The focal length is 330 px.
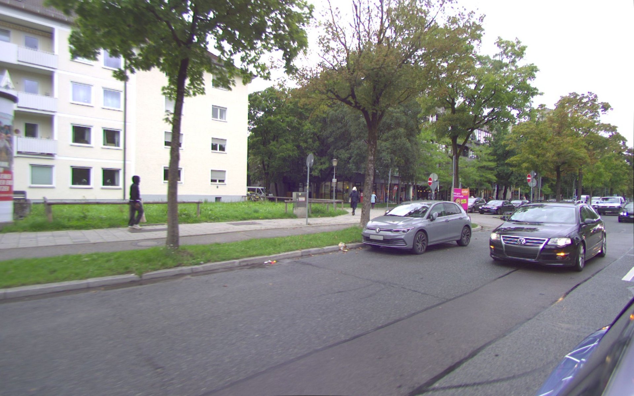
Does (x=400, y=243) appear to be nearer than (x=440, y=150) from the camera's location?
Yes

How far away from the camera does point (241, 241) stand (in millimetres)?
9161

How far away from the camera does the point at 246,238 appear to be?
10.0 meters

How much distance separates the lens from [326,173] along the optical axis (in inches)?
1713

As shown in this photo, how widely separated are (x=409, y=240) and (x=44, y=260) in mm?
8256

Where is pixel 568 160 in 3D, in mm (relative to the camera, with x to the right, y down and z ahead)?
(21276, -2704, 27315)

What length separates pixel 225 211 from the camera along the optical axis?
1590 centimetres

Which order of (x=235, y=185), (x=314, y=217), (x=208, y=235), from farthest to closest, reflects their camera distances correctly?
(x=235, y=185), (x=314, y=217), (x=208, y=235)

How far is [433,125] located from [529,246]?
10953 mm

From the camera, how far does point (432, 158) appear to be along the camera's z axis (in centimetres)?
3994

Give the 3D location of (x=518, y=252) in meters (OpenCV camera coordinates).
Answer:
(4.52, 1.23, 7.19)

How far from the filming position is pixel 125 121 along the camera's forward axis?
2569cm

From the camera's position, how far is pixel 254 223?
13.4 meters

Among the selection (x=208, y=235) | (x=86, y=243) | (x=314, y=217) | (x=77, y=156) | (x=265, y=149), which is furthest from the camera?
(x=265, y=149)

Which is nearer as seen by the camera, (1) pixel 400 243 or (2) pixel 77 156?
(1) pixel 400 243

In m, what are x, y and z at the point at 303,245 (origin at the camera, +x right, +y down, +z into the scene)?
(-0.25, 1.38, 9.26)

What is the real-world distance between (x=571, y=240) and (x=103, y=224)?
13.3 meters

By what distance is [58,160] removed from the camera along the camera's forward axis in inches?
906

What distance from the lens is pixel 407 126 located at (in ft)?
107

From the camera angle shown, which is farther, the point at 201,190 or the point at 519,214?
the point at 201,190

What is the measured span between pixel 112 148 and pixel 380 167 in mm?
22180

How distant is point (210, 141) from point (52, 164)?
38.9ft

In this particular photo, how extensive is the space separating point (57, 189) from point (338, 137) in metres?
28.7
